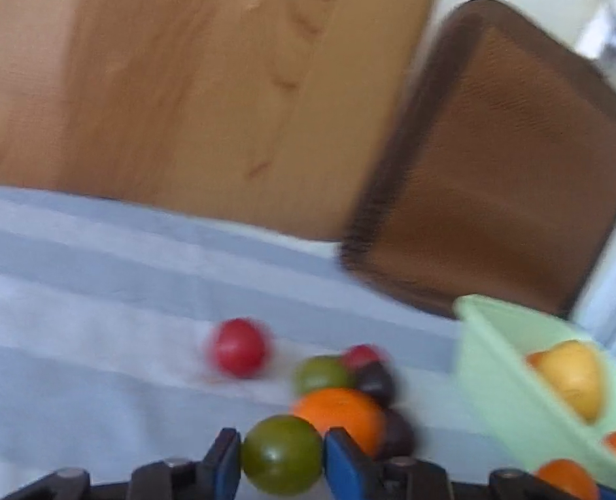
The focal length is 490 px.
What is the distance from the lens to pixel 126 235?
13.69 inches

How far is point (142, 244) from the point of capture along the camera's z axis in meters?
0.342

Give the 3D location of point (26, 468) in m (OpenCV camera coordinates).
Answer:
(-0.099, 0.073, 0.137)

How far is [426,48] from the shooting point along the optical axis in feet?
1.386

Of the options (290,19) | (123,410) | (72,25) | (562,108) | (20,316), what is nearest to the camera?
(123,410)

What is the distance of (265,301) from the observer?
0.329 m

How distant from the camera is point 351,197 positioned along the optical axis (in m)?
0.477

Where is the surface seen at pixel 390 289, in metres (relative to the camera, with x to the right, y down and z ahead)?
(0.076, 0.035, 0.442)

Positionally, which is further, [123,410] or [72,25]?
[72,25]

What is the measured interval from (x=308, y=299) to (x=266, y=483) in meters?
0.228

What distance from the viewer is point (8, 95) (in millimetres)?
344

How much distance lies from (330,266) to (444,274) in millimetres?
148

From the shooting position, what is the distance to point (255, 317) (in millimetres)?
300

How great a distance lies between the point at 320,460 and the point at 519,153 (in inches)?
17.37

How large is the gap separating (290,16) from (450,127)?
182 millimetres

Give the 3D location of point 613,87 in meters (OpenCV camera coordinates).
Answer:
(0.357, -0.206, 0.472)

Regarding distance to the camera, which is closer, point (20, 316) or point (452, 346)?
point (20, 316)

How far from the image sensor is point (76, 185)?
0.396 metres

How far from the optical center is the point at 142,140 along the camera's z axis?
0.400 m

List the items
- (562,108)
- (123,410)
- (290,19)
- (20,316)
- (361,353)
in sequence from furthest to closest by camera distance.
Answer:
(562,108) → (290,19) → (361,353) → (20,316) → (123,410)

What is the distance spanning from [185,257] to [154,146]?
12.1 cm

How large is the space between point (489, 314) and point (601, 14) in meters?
0.372

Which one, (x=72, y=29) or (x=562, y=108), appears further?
(x=562, y=108)
